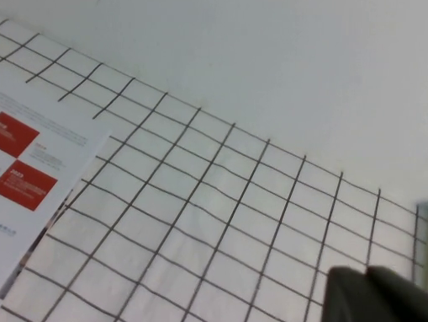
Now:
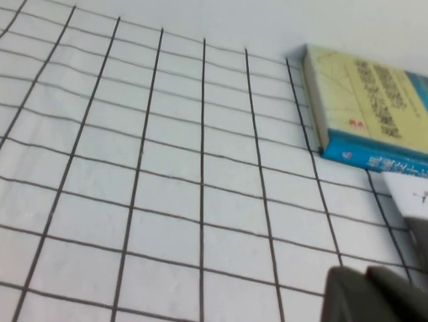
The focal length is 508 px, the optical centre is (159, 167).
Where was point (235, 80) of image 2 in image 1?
[360, 224]
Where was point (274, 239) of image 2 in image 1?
out of view
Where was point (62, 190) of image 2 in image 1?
[189, 311]
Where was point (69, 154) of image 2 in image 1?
[200, 277]
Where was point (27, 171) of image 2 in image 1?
[167, 287]
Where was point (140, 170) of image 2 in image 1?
[253, 306]
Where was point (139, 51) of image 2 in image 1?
[278, 179]
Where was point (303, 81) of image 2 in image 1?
[427, 236]
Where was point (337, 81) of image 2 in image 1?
out of view
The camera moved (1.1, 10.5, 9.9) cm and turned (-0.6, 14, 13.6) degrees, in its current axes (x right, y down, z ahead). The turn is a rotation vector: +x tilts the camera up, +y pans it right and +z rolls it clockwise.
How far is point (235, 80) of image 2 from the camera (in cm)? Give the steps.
Match in image 1: (360, 224)
Lens distortion: small
Without the rotation = (360, 224) rotated by (0.6, -14, -13.6) degrees = (234, 184)
Shift in y = 184 − 80 = 104 px
Pixels from centre = 184 − 167 = 17 px
Depth = (focal length × move down − pixels from centre × move ahead) ÷ shift = (508 × 10.5 − 17 × 9.9) ÷ 104 = (5334 − 168.3) ÷ 104 = 5165.7 ÷ 104 = 49.7 cm
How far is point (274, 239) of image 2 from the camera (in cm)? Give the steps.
Match in image 1: out of view, so can't triangulate
Depth by eye ≈ 34.5 cm
